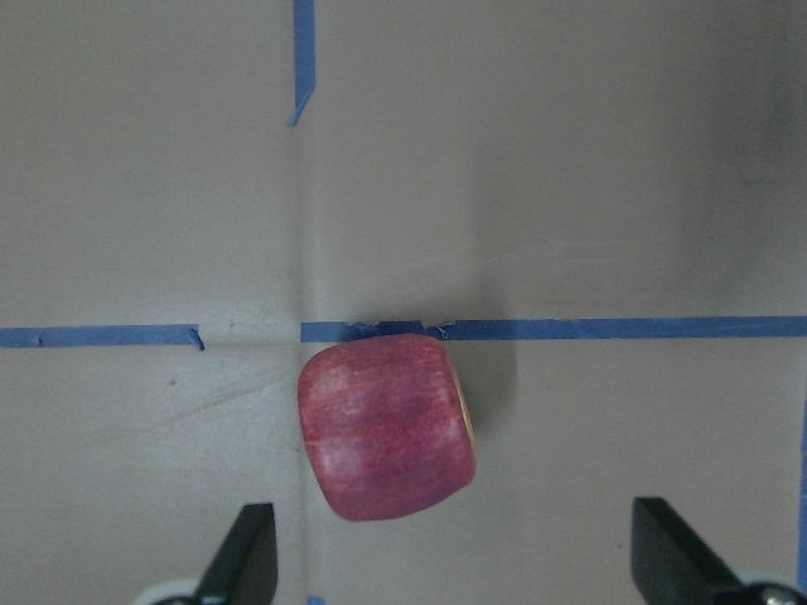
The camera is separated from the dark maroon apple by 9 in.
